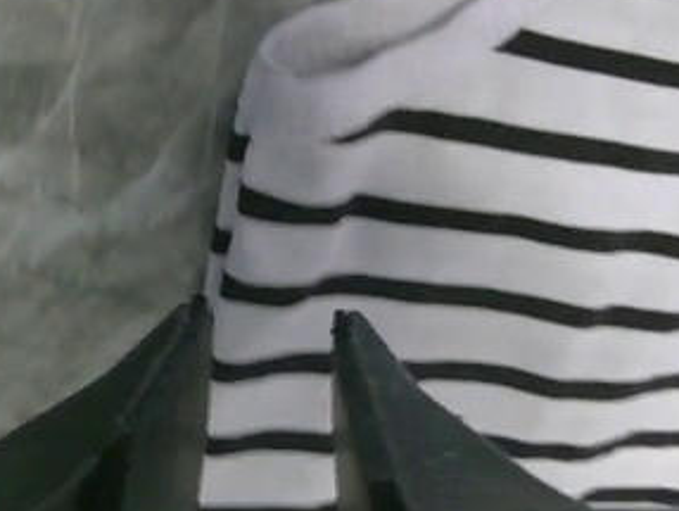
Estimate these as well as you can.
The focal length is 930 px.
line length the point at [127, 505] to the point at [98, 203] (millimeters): 82
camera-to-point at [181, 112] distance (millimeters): 156
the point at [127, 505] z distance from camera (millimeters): 86
